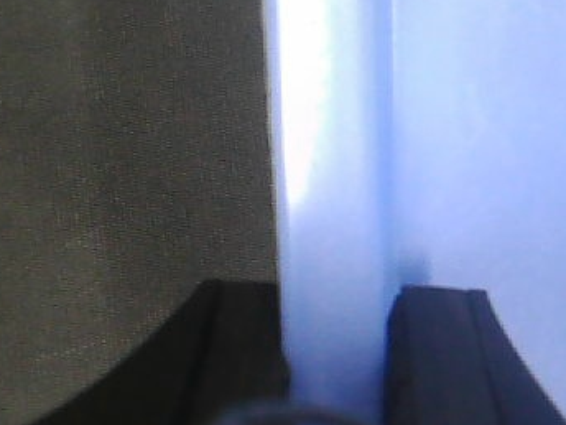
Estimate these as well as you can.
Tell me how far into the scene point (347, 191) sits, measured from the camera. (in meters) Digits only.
0.110
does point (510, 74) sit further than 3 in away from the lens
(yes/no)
yes
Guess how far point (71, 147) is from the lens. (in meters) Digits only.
0.329
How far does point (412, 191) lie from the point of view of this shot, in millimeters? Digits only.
154
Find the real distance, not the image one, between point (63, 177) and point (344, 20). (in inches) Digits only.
9.2
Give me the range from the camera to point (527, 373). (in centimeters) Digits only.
9.1
